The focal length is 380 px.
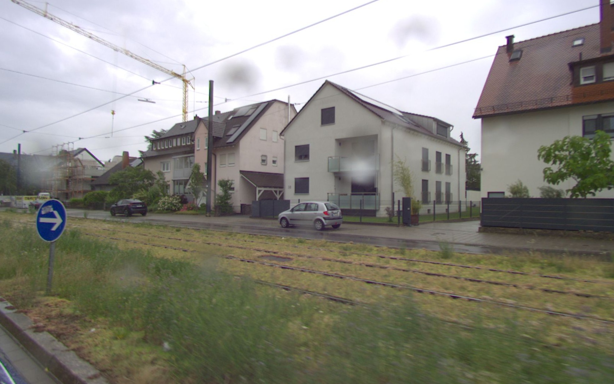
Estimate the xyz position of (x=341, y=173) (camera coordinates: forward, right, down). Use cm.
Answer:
(2934, 269, -141)

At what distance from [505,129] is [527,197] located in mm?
5774

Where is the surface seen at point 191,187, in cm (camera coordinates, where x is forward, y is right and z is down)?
(4033, -1243, -53)

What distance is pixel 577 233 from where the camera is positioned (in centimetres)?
1559

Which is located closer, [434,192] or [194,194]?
[434,192]

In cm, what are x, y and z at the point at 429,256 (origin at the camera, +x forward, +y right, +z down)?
(1025, 333, 172)

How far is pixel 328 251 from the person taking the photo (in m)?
12.0

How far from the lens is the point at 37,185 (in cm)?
7146

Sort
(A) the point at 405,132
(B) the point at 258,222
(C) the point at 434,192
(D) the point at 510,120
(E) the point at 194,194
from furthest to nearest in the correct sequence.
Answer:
(E) the point at 194,194 > (C) the point at 434,192 > (A) the point at 405,132 > (B) the point at 258,222 > (D) the point at 510,120

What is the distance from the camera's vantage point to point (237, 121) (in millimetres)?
42457

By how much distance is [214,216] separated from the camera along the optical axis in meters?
35.8

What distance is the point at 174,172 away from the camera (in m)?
44.0

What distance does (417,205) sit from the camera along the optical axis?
2200 centimetres

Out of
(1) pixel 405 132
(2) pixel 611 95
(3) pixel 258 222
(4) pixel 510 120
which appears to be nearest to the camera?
(2) pixel 611 95

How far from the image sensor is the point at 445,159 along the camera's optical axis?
37572mm

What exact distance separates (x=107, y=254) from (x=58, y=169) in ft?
255

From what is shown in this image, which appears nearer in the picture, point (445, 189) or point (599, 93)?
point (599, 93)

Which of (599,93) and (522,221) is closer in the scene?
(522,221)

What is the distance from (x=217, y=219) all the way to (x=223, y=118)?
18235mm

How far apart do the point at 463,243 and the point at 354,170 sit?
14.3m

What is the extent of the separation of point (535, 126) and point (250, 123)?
87.0ft

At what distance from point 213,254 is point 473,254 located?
7.44m

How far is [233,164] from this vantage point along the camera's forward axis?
3826 centimetres
